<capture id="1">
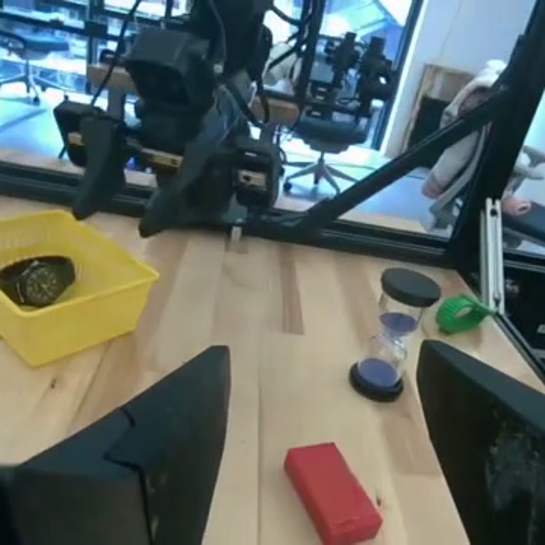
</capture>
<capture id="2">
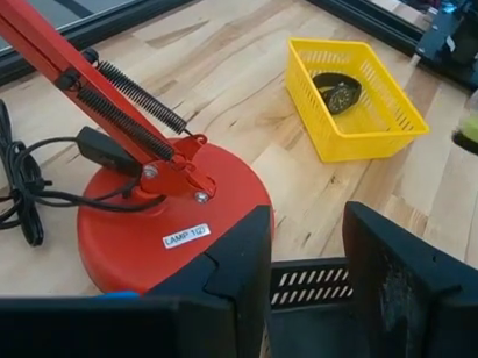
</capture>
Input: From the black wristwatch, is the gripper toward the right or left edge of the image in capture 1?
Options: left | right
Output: right
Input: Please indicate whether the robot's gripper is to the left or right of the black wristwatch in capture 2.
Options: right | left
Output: left
